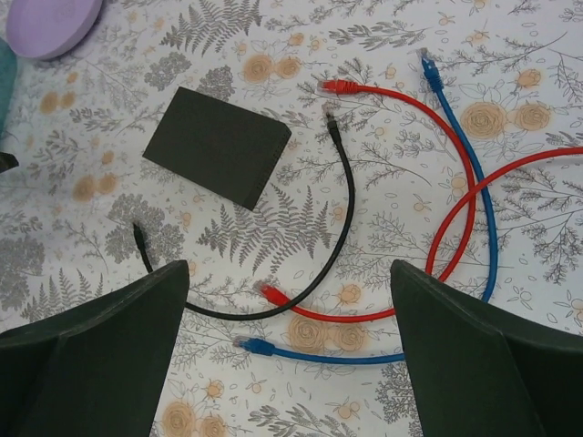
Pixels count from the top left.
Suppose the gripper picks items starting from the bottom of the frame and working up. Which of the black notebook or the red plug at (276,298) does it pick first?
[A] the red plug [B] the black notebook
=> A
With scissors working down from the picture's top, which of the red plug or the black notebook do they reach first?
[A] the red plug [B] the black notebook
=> B
